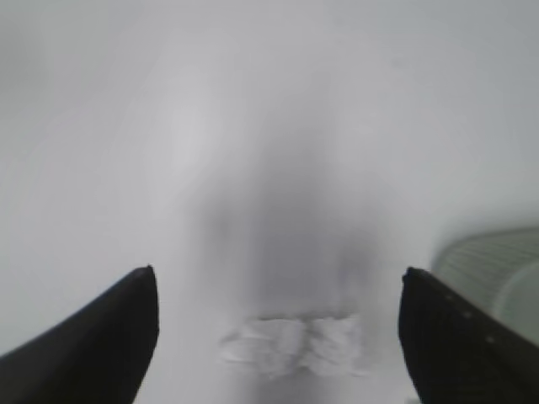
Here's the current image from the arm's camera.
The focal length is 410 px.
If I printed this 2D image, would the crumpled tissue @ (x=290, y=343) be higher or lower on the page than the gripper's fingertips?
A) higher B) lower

B

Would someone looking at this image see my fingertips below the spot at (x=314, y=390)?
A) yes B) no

B

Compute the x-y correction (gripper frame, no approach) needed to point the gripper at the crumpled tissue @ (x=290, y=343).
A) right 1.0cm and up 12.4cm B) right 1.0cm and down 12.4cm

B

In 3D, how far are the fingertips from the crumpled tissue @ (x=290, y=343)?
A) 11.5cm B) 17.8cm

B

